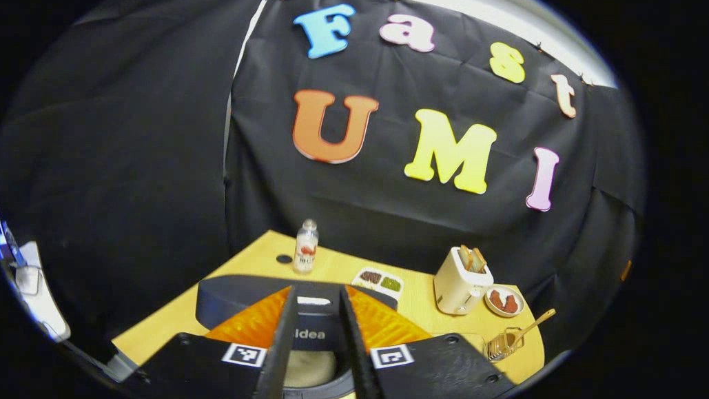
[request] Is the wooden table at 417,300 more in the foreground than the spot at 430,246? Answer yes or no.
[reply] Yes.
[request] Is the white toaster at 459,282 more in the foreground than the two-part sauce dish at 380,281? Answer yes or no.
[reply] Yes.
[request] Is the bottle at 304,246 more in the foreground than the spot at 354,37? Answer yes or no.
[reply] Yes.
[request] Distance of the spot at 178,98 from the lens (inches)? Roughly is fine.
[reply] Roughly 20 inches from the viewpoint.
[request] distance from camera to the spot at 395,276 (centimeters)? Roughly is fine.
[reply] About 67 centimeters from the camera.
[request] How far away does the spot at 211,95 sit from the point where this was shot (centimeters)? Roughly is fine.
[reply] Approximately 63 centimeters.
